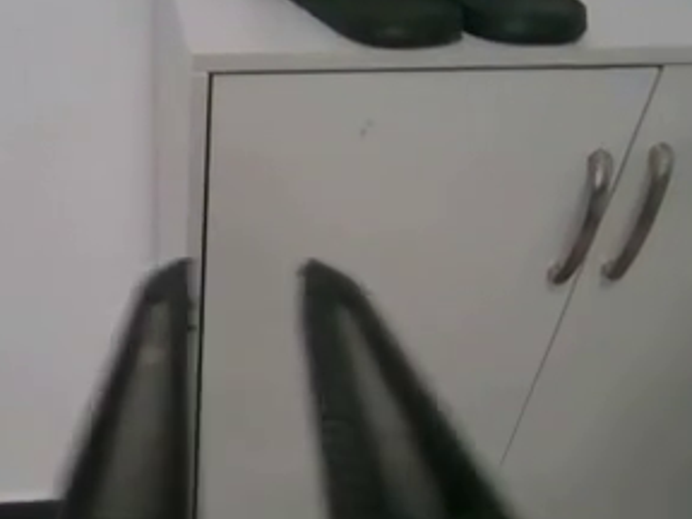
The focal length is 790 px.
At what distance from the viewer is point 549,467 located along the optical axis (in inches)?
22.36

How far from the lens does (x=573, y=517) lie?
2.002 ft

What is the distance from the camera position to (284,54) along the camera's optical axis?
337 millimetres

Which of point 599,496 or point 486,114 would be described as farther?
point 599,496

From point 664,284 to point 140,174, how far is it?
370 millimetres

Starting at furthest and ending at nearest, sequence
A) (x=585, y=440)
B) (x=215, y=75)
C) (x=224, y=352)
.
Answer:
1. (x=585, y=440)
2. (x=224, y=352)
3. (x=215, y=75)

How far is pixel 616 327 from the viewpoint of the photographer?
499mm

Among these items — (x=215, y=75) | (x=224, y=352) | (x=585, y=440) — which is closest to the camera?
(x=215, y=75)

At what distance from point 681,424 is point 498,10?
0.331 metres

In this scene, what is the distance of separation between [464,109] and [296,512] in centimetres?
29.9

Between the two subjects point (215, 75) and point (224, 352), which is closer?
point (215, 75)

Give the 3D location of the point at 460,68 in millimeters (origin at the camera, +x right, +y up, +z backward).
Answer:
(47, 84, -370)

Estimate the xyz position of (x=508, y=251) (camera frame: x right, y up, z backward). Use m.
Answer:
(0.082, 0.004, -0.441)

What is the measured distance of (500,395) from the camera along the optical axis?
51.0cm

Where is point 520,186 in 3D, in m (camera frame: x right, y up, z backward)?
(0.083, 0.036, -0.418)

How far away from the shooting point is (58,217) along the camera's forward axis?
607mm

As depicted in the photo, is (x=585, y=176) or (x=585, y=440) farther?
(x=585, y=440)

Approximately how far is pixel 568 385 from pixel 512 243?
0.423 ft

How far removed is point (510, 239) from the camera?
17.16 inches

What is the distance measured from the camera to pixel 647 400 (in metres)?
0.544

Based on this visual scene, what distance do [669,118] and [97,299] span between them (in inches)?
17.66

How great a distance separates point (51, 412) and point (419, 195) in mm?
478

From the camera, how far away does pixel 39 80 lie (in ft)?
1.795
